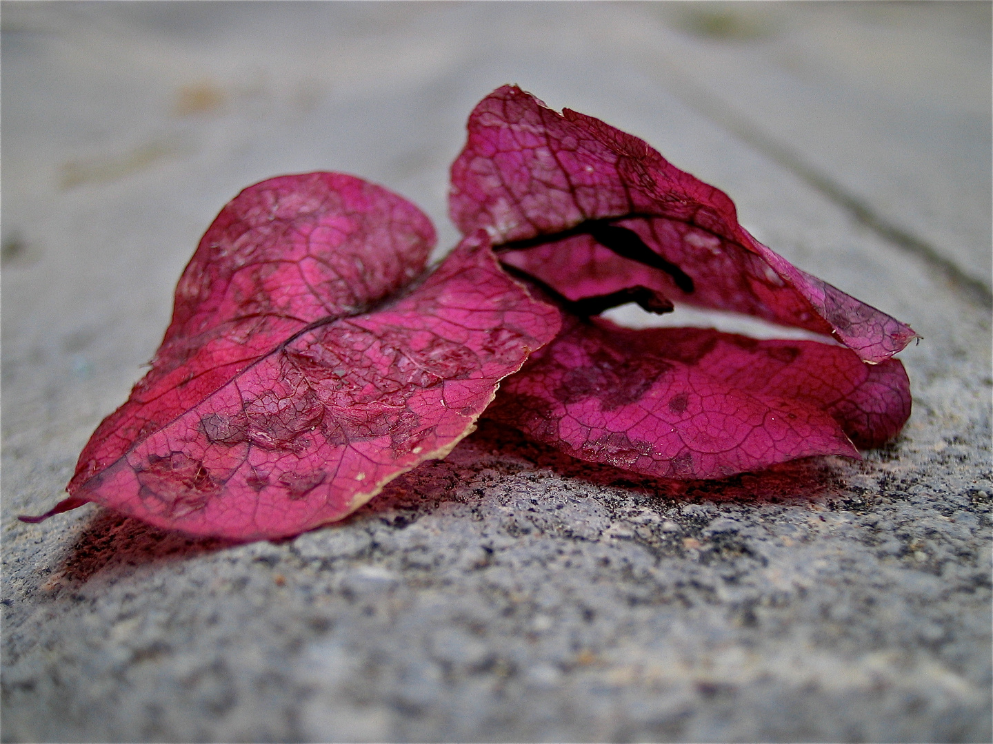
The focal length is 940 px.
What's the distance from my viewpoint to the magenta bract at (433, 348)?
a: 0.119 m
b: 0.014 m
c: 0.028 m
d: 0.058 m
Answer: d
